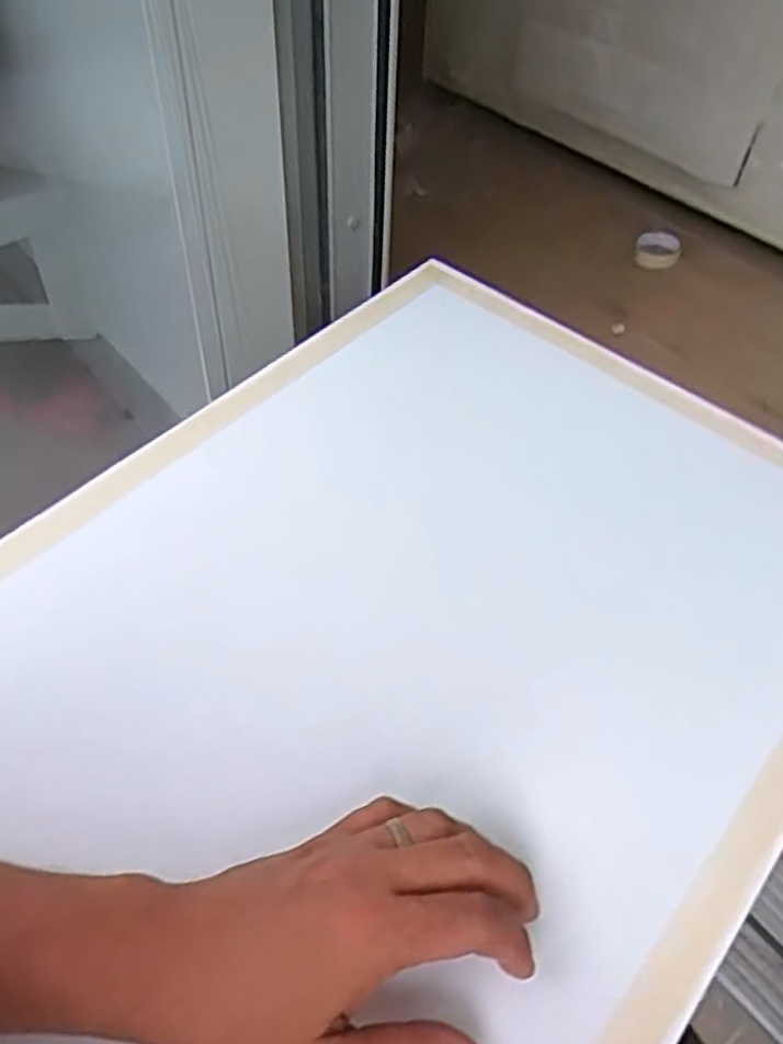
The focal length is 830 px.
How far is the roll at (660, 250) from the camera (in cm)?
145.4
